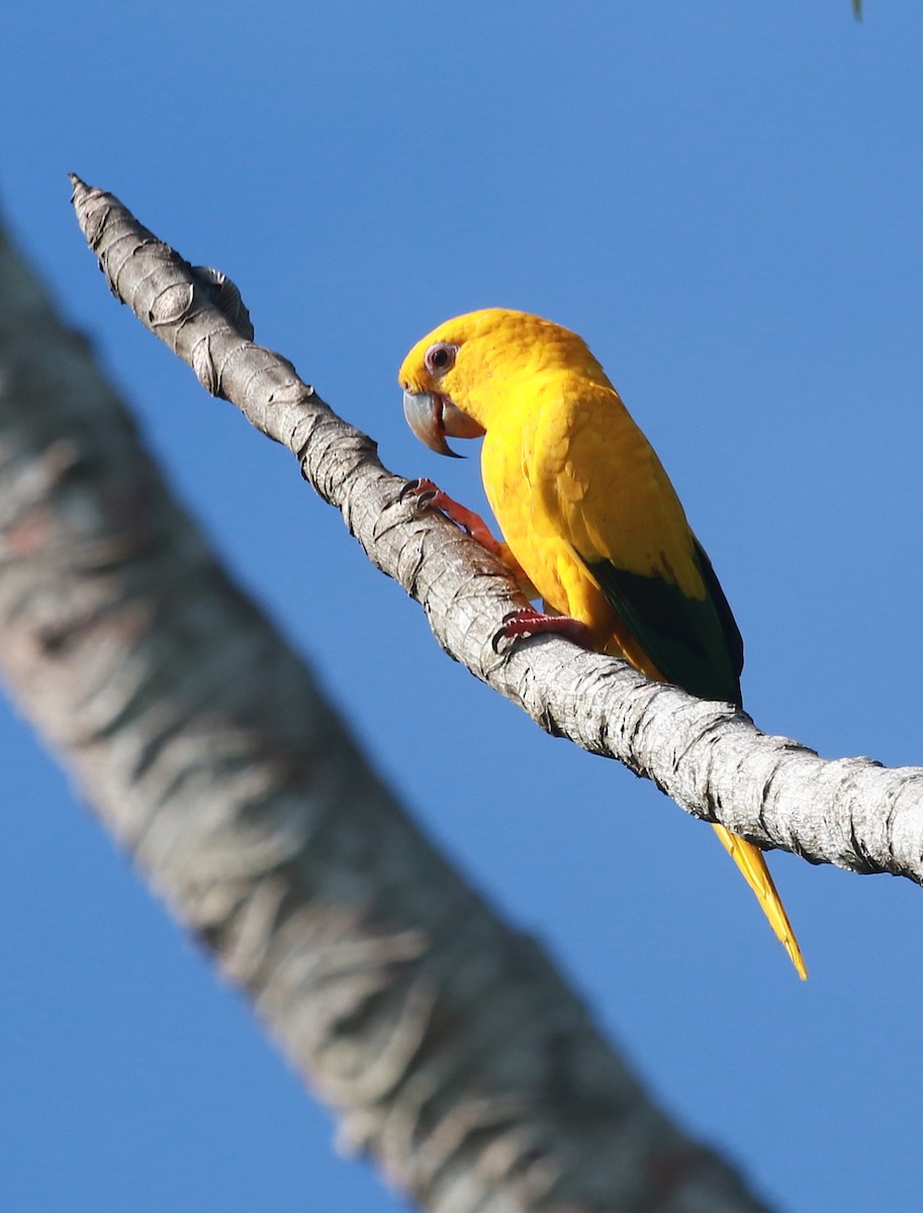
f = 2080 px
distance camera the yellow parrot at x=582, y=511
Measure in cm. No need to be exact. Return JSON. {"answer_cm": 91}
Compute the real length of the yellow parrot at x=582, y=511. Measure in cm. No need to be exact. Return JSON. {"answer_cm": 33}
